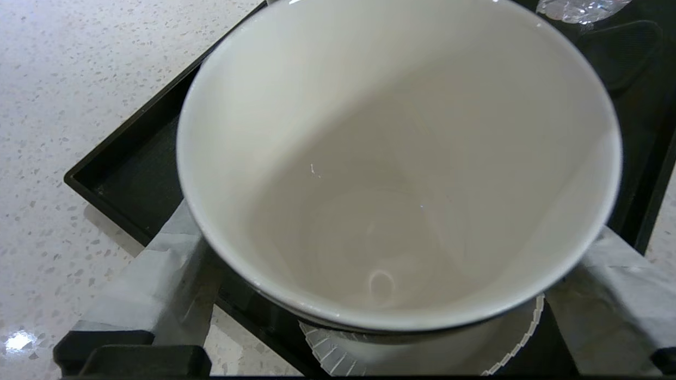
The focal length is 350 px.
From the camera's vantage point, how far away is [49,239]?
0.194 metres

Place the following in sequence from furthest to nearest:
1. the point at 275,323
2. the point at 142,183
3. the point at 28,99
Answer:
the point at 28,99 > the point at 142,183 > the point at 275,323

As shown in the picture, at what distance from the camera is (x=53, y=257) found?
18.9cm

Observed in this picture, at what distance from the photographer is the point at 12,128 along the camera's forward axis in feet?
0.784

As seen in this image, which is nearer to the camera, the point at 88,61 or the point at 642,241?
the point at 642,241

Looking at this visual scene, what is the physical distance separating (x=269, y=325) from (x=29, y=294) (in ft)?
0.430

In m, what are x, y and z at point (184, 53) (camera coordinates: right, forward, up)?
(-0.111, 0.258, 0.099)

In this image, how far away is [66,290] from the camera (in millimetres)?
179

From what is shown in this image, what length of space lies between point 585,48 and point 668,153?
8.2cm

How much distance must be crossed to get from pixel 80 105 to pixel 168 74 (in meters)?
0.063

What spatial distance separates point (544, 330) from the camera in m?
0.144

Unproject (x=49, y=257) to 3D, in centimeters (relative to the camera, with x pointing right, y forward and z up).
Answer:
(-15.5, 18.9, -3.7)

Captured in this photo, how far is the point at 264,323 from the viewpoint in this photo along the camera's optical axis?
0.154 metres

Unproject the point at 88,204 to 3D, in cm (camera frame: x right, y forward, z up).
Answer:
(-14.4, 20.3, -0.9)

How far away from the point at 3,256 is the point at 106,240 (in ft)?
0.189

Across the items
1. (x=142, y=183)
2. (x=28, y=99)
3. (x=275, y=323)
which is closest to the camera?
(x=275, y=323)

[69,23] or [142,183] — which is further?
[69,23]

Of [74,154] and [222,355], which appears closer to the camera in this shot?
[222,355]

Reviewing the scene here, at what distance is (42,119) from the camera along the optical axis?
240 millimetres

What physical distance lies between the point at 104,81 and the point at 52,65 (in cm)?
5.3

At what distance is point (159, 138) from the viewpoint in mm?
213

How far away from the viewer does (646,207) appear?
6.37 inches

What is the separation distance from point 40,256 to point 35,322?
3.6cm
